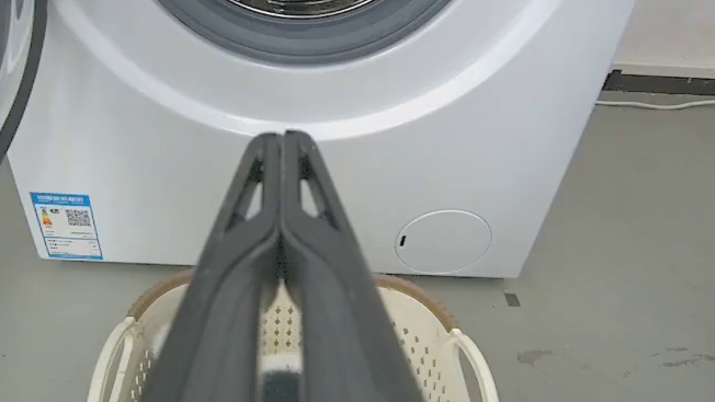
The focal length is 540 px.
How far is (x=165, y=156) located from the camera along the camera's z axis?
0.539 m

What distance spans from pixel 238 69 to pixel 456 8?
213mm

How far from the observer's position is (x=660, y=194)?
928 mm

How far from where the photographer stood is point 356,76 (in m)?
0.515

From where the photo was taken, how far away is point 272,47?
0.490 metres

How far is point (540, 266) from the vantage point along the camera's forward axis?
2.557ft

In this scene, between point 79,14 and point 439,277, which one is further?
point 439,277

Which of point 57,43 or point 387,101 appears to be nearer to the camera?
point 57,43

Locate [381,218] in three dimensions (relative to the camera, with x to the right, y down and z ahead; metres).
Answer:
(0.024, 0.020, 0.624)

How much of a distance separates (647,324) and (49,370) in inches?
27.75

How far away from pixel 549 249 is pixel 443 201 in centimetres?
26.8

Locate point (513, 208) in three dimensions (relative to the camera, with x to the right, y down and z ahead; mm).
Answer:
(172, 7, 631)

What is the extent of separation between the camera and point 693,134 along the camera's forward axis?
1075mm

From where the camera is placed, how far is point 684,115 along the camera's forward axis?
1122mm

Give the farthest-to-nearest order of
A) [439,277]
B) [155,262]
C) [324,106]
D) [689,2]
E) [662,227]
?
[689,2], [662,227], [439,277], [155,262], [324,106]

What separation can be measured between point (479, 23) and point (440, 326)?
0.277 metres

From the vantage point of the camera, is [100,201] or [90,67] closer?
[90,67]

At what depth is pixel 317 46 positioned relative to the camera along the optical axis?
0.494 metres

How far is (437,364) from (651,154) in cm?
71.6

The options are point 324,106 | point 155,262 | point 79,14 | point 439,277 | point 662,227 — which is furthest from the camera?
point 662,227

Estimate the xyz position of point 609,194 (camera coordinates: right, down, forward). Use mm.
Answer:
(401, -13, 913)

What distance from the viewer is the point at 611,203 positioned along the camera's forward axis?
2.943 ft

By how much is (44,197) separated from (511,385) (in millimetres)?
556
